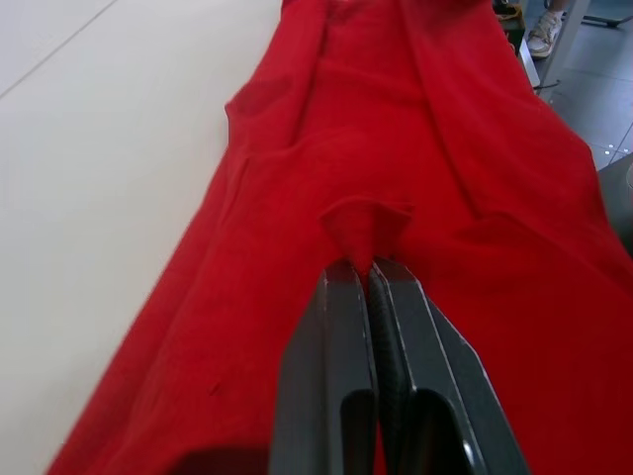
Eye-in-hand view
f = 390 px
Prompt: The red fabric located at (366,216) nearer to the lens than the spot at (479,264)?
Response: yes

